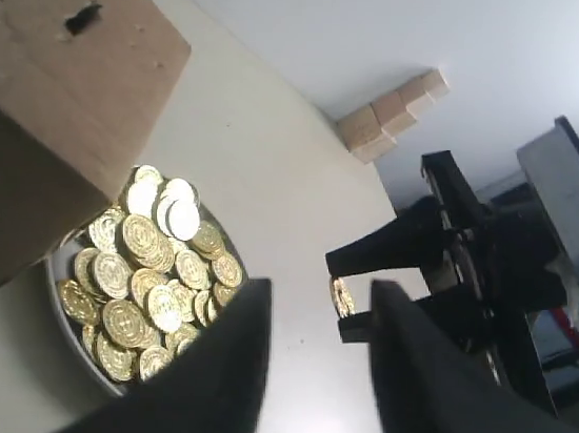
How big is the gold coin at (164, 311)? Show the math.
Real span ~ 3.2 cm
Edge pixels: (153, 288), (174, 330)
Span in the image = sqrt((174 - 153)**2 + (330 - 288)**2) = 47 px
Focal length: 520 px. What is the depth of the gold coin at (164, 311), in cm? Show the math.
Depth = focal length * real span / span in the image = 520 * 3.2 / 47 = 35.4 cm
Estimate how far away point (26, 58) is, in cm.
19.9
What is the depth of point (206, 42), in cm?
67.2
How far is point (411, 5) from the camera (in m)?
0.829
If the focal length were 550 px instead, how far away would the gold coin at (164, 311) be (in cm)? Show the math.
Depth = focal length * real span / span in the image = 550 * 3.2 / 47 = 37.4 cm
